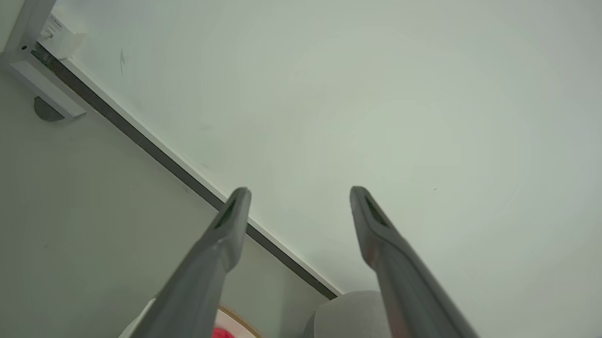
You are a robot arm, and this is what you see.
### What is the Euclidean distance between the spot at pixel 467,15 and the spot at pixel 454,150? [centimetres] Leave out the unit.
34.0

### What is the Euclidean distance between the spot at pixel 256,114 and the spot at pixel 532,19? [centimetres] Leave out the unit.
70.0

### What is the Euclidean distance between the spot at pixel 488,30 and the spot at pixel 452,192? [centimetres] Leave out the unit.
45.0

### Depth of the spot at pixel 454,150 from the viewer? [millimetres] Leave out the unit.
714

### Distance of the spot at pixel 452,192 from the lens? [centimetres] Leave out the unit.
77.7

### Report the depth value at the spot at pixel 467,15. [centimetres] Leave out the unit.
56.4

